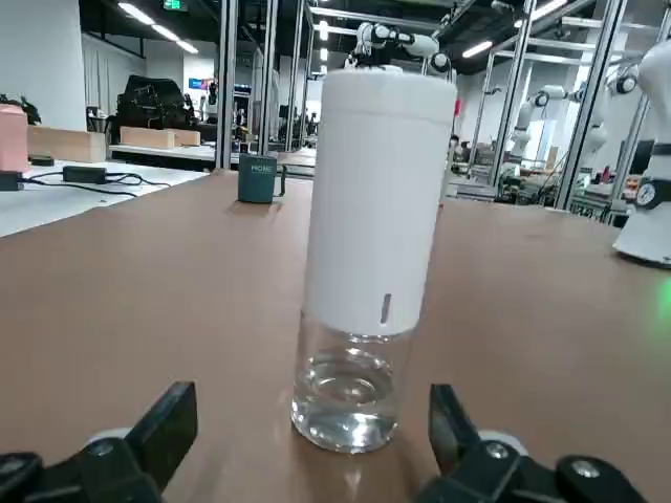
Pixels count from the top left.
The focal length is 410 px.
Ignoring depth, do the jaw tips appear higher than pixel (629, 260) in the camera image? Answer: no
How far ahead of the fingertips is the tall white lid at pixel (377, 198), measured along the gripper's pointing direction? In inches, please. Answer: 1.1 in
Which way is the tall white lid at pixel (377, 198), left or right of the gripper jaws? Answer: right
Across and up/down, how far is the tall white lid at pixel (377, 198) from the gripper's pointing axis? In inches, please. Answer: 1.0 in right, then 2.9 in up
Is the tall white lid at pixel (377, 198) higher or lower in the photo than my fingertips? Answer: higher
